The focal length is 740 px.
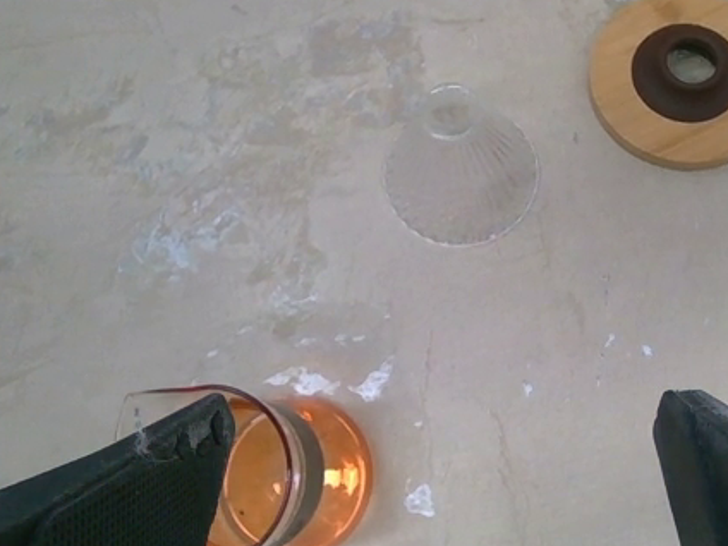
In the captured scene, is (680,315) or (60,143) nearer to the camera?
(680,315)

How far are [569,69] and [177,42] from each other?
0.26 metres

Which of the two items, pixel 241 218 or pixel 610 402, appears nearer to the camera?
pixel 610 402

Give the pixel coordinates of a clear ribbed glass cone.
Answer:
[459,174]

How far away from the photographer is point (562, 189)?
1.425 ft

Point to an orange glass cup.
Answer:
[273,474]

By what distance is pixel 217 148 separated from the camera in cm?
48.5

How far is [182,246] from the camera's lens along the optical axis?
471mm

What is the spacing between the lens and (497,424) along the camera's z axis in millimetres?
405

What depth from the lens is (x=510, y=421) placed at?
40.4cm

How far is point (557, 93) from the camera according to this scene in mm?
452

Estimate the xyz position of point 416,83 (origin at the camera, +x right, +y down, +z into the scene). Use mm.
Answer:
(35, -120, 472)

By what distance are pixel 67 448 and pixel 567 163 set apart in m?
0.33

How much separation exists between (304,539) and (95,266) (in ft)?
0.72

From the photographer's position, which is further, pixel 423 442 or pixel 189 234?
pixel 189 234

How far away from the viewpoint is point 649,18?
1.447ft

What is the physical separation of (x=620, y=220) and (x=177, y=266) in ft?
0.88

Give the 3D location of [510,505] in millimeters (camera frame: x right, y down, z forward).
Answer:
(80, 126, 392)

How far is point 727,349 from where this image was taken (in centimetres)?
39.0
